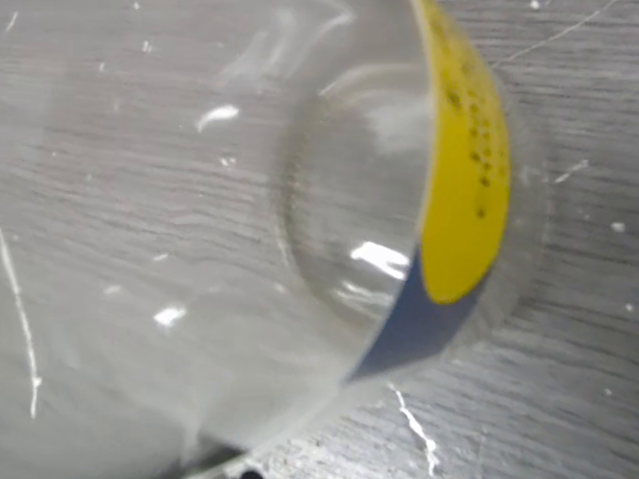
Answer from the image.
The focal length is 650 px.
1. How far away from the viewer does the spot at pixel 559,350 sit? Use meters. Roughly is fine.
0.16
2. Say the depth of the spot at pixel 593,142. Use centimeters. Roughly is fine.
15
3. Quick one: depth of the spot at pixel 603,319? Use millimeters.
151
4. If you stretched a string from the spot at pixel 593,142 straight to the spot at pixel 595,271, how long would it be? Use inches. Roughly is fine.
1
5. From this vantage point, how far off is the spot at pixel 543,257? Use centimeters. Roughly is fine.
16
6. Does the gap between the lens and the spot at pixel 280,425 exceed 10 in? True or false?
False
